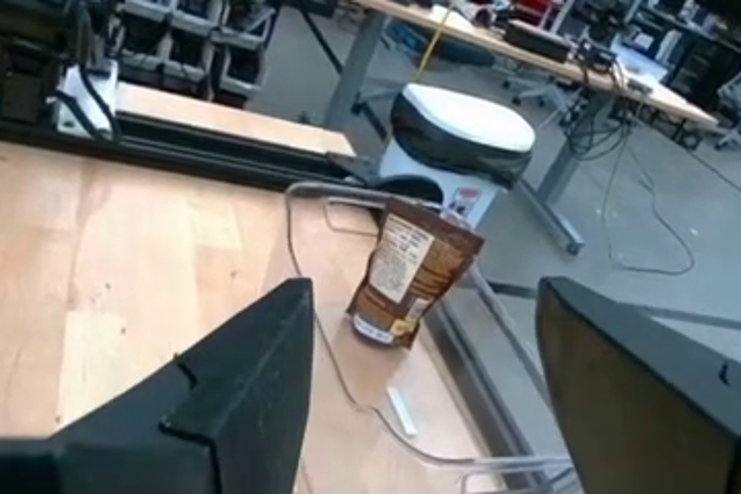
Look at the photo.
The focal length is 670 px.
<question>How far is the small brown pouch from my fingertips? Measure in centimetres.</question>
<answer>Close to 40.5 cm.</answer>
